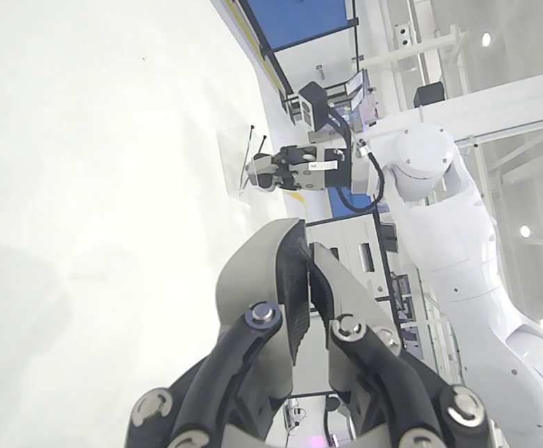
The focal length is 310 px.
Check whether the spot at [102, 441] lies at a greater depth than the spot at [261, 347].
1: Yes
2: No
1
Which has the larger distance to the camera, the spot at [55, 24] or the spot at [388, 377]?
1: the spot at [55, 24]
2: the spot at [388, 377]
1
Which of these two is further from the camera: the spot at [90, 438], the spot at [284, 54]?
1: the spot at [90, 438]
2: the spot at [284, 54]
2
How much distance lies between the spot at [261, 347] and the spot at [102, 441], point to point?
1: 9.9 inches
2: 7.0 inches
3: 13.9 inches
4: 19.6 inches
2
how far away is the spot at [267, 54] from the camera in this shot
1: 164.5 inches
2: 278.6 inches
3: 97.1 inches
3
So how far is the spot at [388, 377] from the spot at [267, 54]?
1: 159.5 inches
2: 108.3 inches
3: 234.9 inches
2
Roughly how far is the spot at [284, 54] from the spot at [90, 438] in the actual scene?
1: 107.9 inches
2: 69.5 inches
1
